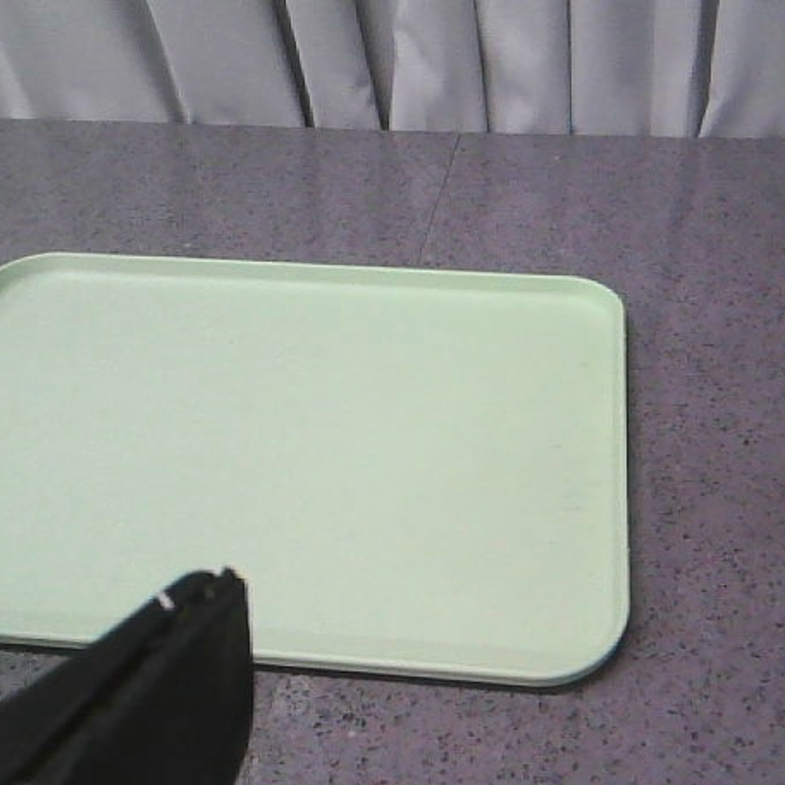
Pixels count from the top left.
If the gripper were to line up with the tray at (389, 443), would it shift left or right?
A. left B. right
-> A
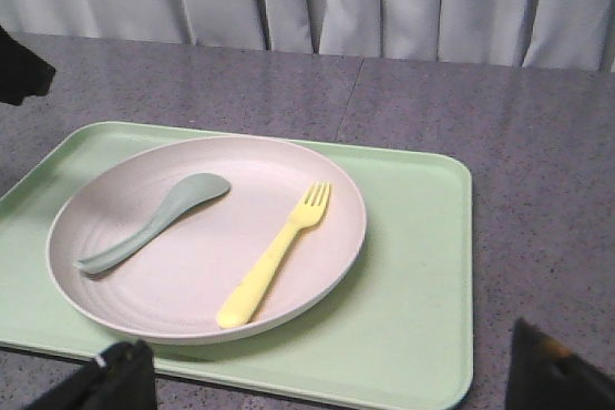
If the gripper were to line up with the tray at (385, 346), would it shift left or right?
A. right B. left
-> A
